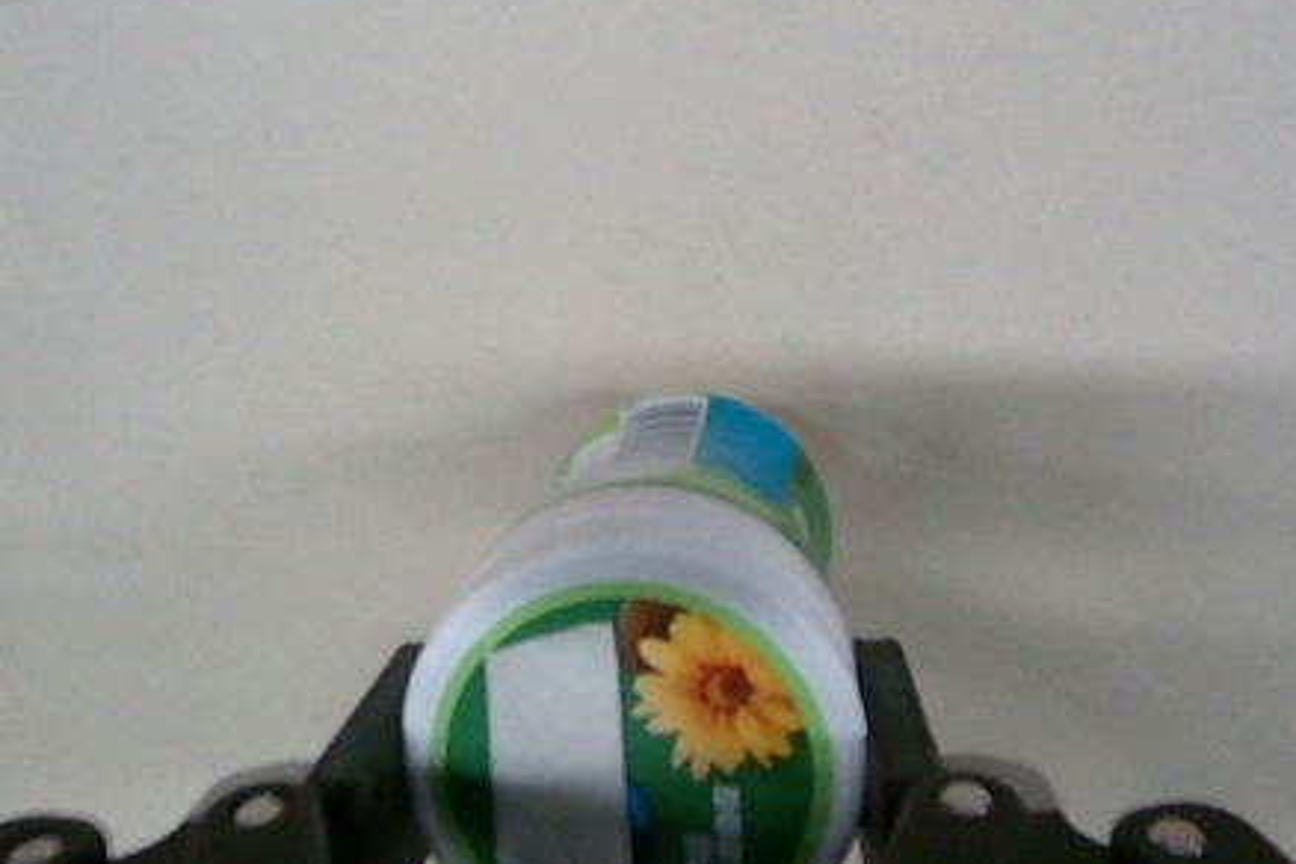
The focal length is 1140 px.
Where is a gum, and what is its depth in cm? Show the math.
Pixel: (637, 750)
Opposite edges: (399, 734), (851, 653)
Apparent size = √((851 - 399)² + (734 - 653)²) = 459 px
Real size ≈ 5.2 cm
Distance = focal length × real size / apparent size = 1140 × 5.2 / 459 = 12.9 cm
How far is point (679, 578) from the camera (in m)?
0.127
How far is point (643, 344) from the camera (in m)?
0.226
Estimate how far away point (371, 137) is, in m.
0.222
